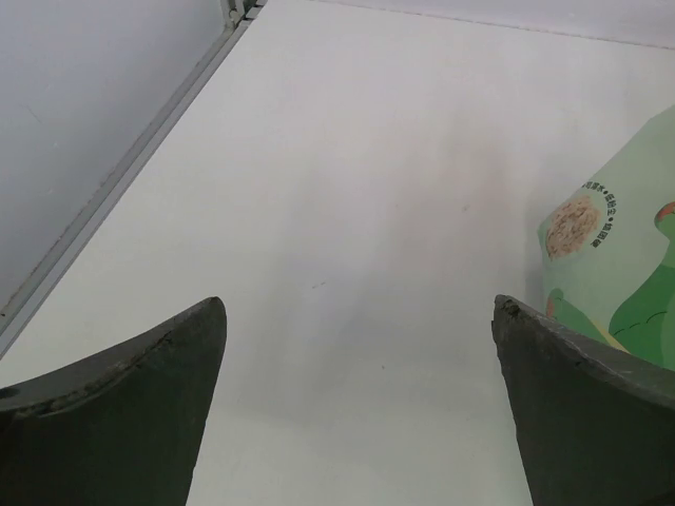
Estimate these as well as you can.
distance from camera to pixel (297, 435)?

approximately 23.0 centimetres

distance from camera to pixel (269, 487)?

approximately 21.7 centimetres

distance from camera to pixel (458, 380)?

approximately 24.3 centimetres

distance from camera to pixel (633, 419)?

approximately 7.0 centimetres

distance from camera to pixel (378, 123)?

approximately 37.1 centimetres

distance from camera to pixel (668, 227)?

approximately 18.8 centimetres

